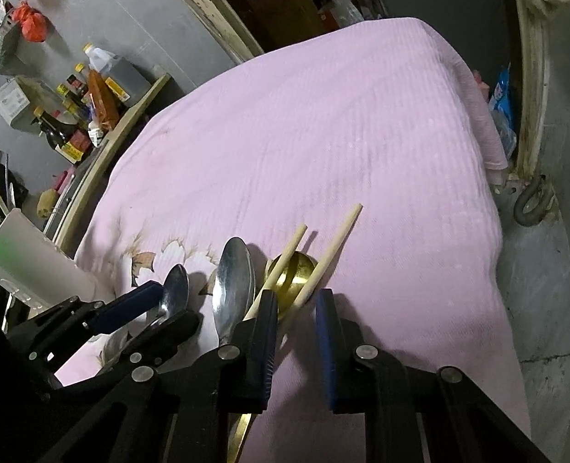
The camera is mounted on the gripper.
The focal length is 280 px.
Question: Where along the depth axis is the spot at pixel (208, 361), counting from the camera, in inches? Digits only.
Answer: 2.9

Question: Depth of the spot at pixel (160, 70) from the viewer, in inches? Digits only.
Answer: 25.9

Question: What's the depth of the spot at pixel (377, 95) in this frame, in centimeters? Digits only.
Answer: 17.6

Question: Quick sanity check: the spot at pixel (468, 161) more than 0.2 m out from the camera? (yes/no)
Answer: No.

